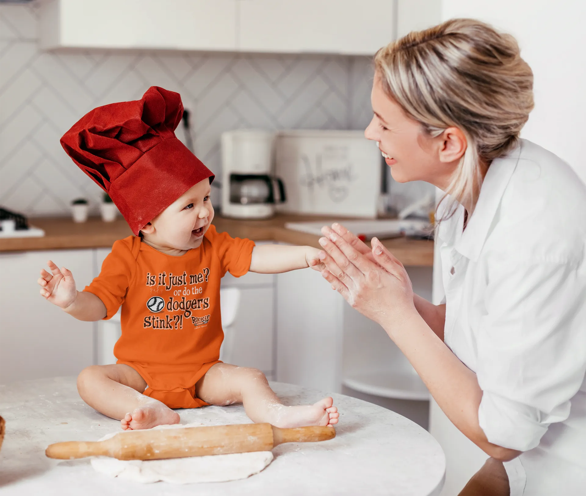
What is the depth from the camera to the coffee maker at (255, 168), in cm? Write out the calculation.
Edges: (252, 129), (252, 218)
Physical span parallel to the image plane ≈ 35.0 cm
Span in the image = 218 − 129 = 89 px
Focal length ≈ 700 px
Depth = focal length × physical span / span in the image = 700 × 35.0 / 89 = 275.3 cm
